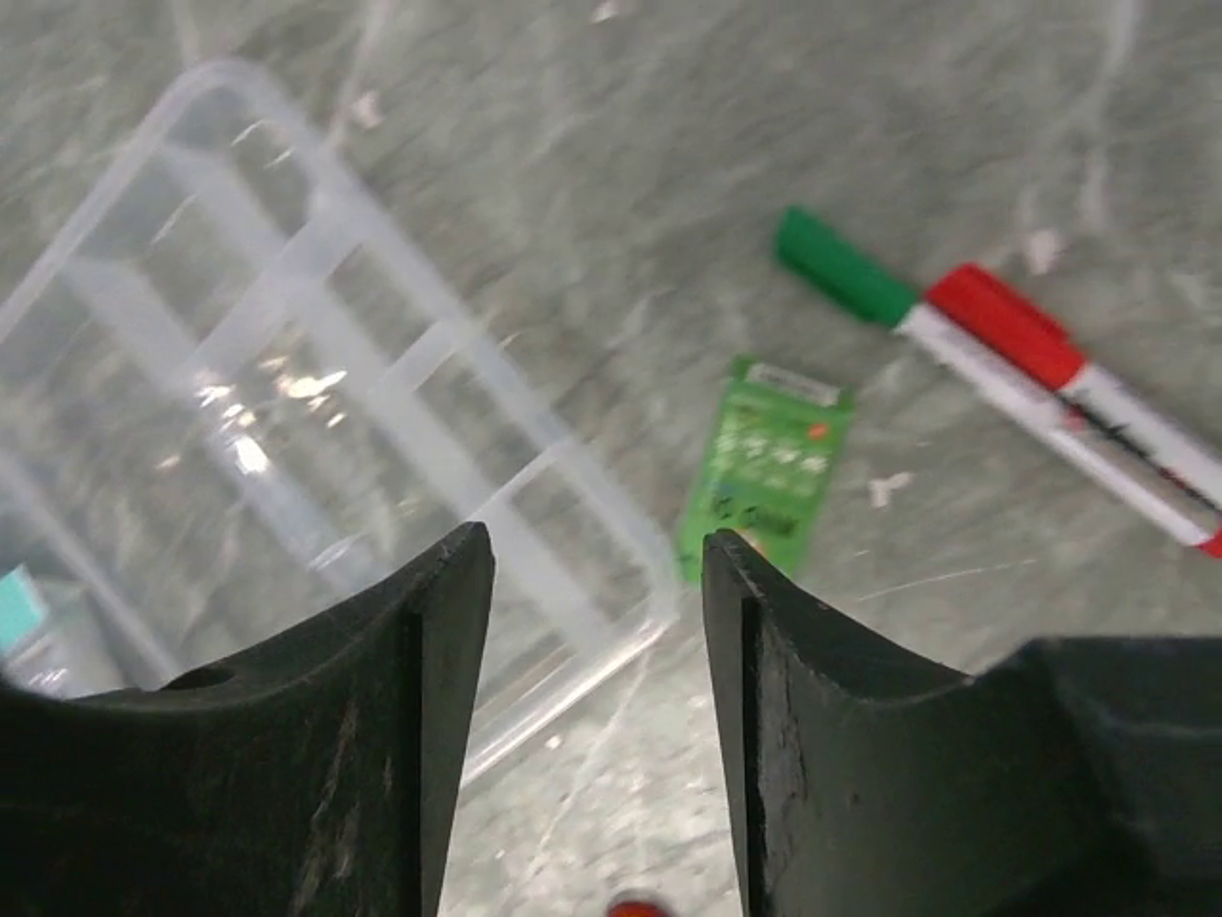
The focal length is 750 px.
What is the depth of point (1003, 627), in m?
0.208
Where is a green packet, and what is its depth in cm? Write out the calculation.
Pixel: (768, 469)
Endpoints: (702, 463), (820, 502)
Apparent size = sqrt((820 - 702)^2 + (502 - 463)^2) = 124 px
Actual size: about 3.3 cm
Depth = focal length * actual size / apparent size = 750 * 3.3 / 124 = 20.0 cm
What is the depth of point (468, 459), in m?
0.233
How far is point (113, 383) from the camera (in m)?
0.257
